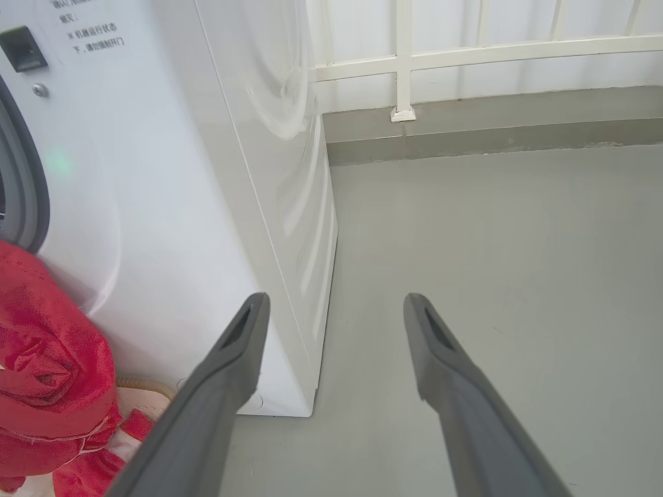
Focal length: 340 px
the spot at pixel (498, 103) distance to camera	1.051 metres
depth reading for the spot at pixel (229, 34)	0.230 metres
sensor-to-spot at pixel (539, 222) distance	0.708 metres
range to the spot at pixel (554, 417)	0.422 metres
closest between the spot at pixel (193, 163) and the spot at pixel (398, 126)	the spot at pixel (193, 163)
